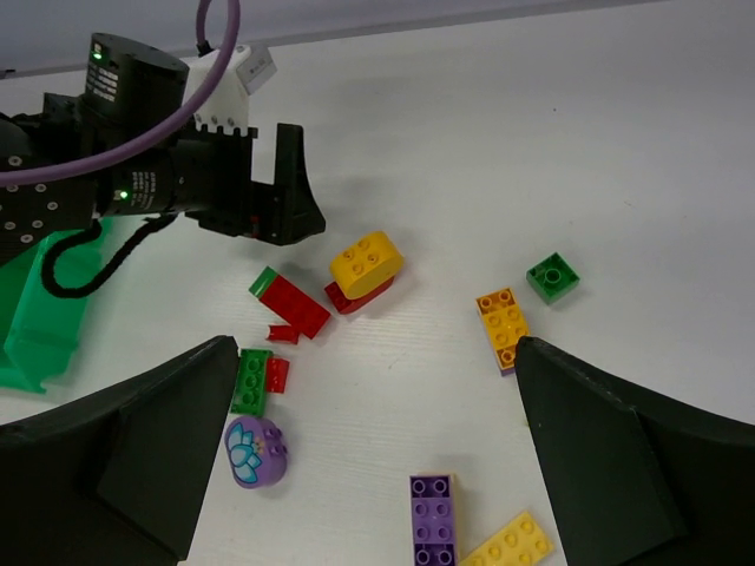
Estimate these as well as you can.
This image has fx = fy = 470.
the green brick near [551, 277] left/right of gripper: right
the yellow rounded brick near [373, 260] ahead of fingertips along the gripper's axis (centimeters): 20
the green brick near [551, 277] depth estimate (centimeters): 41
